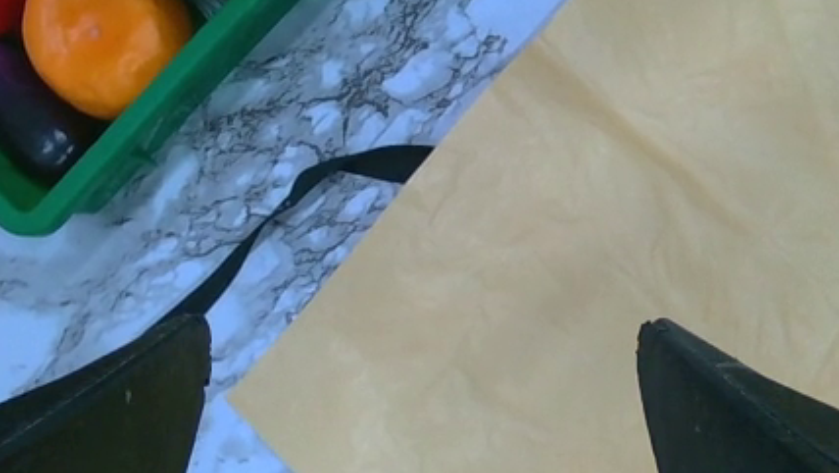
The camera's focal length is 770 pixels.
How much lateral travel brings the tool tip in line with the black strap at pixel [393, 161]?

Around 2.5 cm to the left.

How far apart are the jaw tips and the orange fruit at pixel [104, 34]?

The gap is 29.4 cm.

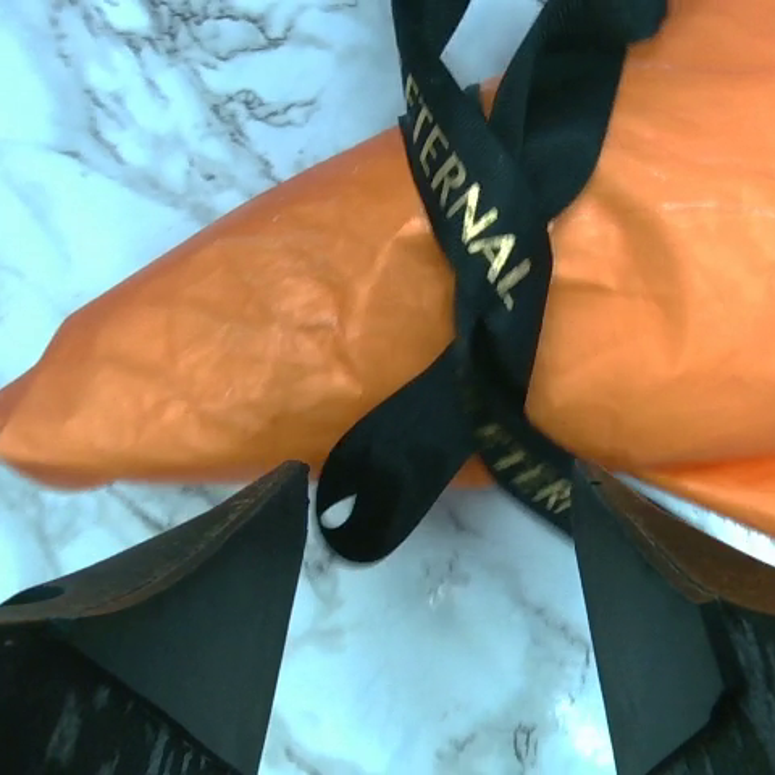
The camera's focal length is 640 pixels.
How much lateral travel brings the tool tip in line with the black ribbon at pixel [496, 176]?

Around 1.4 cm to the right.

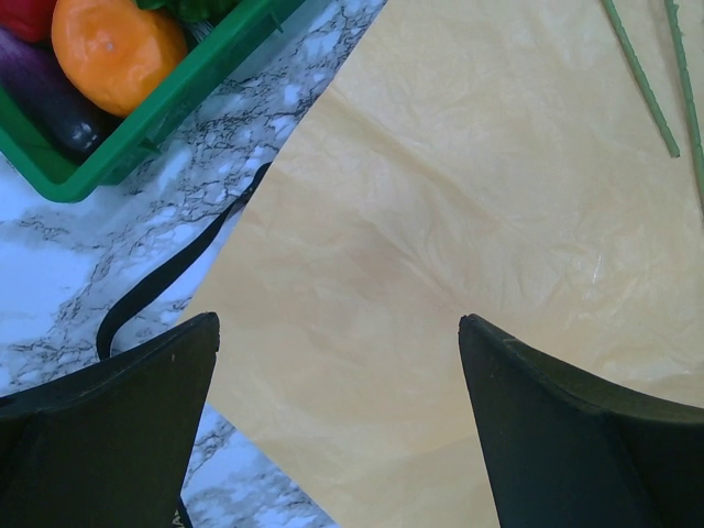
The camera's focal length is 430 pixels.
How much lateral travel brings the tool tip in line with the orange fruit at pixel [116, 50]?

Around 14.1 cm to the left.

